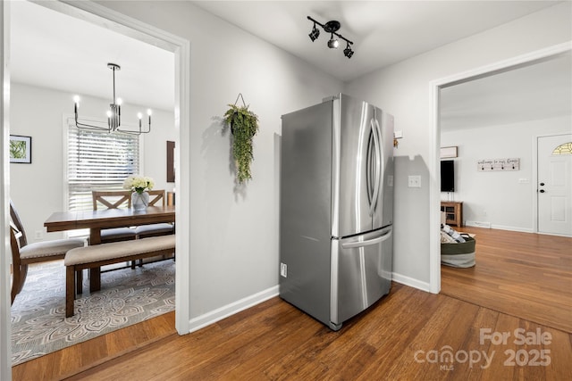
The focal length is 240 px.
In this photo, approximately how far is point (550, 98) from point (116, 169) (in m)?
7.53

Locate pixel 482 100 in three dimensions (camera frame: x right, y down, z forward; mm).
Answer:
(3398, -1564, 4164)

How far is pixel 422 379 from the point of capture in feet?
4.58

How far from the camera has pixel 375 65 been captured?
2.85 meters

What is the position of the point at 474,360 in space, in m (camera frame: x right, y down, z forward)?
(1.21, 1.10, 1.54)

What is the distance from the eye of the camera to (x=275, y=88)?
241cm

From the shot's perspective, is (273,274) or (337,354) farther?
(273,274)

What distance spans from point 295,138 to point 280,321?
1.58m

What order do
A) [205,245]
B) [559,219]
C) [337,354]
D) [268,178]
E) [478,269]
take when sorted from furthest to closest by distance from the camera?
[559,219]
[478,269]
[268,178]
[205,245]
[337,354]

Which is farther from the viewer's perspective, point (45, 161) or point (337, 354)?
point (45, 161)

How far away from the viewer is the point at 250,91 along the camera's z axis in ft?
7.24

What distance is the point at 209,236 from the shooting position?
1949 millimetres

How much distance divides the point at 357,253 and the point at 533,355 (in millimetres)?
1246

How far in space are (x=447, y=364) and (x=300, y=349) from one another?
36.5 inches

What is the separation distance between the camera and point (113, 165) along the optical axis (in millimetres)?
4246

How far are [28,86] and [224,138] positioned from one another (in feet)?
12.1

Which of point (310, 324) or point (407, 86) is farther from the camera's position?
point (407, 86)

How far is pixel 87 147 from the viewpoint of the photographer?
13.0 feet

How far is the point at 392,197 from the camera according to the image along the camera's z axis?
2639 mm

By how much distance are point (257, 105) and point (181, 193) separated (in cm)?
108

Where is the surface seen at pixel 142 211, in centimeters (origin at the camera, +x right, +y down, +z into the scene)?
(-173, 25, 290)

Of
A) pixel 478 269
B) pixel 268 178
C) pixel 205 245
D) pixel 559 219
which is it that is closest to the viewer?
pixel 205 245

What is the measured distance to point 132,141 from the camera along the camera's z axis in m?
4.41
